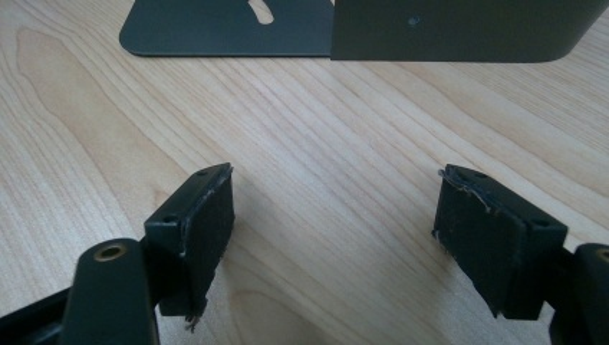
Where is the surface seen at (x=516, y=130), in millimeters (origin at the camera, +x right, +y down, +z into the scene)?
(86, -17, 125)

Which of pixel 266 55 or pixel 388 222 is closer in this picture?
pixel 388 222

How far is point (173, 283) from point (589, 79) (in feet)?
0.597

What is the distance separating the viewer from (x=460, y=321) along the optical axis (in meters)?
0.092

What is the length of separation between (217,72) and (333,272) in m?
0.100

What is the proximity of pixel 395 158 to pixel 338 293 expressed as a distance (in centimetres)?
5.4

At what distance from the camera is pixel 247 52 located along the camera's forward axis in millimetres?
144

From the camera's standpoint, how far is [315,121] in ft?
0.417

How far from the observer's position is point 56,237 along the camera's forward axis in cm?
10.5

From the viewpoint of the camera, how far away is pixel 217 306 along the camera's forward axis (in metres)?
0.094

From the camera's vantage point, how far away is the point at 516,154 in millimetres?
119

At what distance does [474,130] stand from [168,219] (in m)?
0.117

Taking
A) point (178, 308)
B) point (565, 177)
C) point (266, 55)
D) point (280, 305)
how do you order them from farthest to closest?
point (266, 55), point (565, 177), point (280, 305), point (178, 308)

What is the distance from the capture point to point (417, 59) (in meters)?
0.142

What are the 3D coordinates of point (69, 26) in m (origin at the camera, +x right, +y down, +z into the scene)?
(-0.118, -0.074, 0.157)

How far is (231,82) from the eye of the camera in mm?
137

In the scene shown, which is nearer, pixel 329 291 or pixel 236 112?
pixel 329 291
